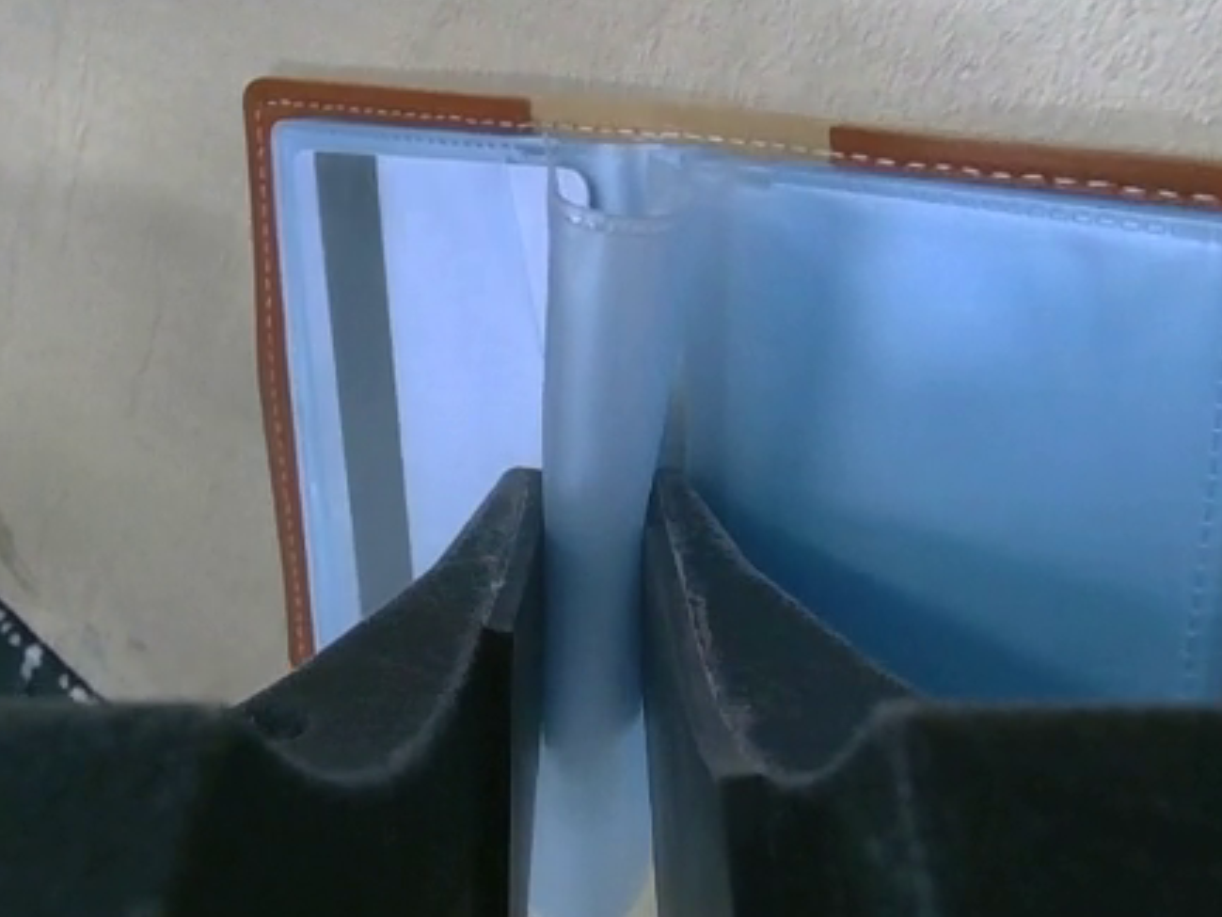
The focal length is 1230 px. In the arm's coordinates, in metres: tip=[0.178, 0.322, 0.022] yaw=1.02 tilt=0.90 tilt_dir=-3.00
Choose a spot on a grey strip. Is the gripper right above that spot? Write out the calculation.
Grey strip: at (345, 170)
Going straight down, the gripper lands at: (657, 464)
Gap right in the picture: about -0.048 m
Gap up in the picture: about 0.035 m
Picture right, in the arm's axes = (cos(yaw), sin(yaw)) = (cos(1.02), sin(1.02)) = (0.523, 0.852)
Picture up, in the arm's axes = (-sin(yaw), cos(yaw)) = (-0.852, 0.523)
Move = gap right * picture right + gap up * picture up = -0.048 * (0.523, 0.852) + 0.035 * (-0.852, 0.523) = (-0.055, -0.023) m
New position = tip + move = (0.178, 0.322) + (-0.055, -0.023) = (0.123, 0.299) m
Distance to move = sqrt((-0.055)^2 + (-0.023)^2) = 0.060 m
Lined up (within 0.02 m)? 0.060 >= 0.02, so no
